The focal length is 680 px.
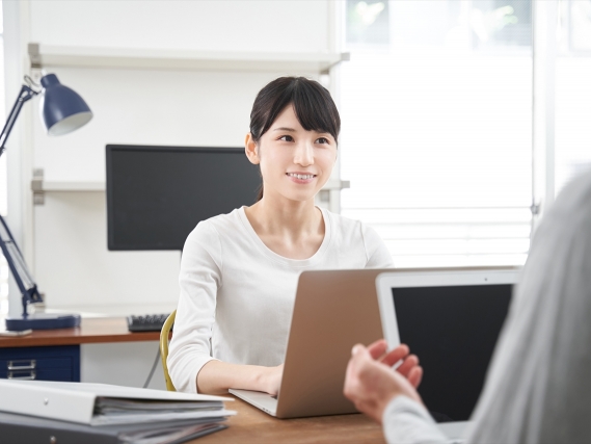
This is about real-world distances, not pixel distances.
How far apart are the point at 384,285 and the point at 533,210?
8.76 feet

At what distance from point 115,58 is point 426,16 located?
4.83 ft

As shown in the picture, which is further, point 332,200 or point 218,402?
point 332,200

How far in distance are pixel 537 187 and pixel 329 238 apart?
6.57 feet

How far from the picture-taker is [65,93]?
7.94 feet

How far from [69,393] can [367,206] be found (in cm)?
233

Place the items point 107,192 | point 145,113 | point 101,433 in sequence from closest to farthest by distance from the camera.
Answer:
point 101,433 → point 107,192 → point 145,113

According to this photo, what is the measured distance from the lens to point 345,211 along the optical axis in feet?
10.2

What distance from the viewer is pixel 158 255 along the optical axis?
112 inches

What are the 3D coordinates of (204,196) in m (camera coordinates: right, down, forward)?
(-0.33, -0.09, 2.49)

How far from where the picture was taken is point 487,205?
10.8ft

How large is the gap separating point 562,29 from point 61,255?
2587 mm

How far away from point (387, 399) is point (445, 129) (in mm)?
2672

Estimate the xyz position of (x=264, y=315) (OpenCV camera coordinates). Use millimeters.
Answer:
(-73, 218, 1595)

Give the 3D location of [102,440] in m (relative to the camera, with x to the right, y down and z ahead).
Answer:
(-0.25, 0.28, 0.88)

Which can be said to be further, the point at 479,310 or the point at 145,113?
the point at 145,113

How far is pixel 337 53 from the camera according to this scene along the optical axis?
283 cm

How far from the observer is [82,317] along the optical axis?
2.68 metres

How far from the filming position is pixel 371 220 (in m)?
3.14

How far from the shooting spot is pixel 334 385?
1077 mm

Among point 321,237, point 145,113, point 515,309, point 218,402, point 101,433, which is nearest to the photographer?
point 515,309

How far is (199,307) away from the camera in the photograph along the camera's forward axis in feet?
4.90

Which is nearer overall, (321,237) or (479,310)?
(479,310)
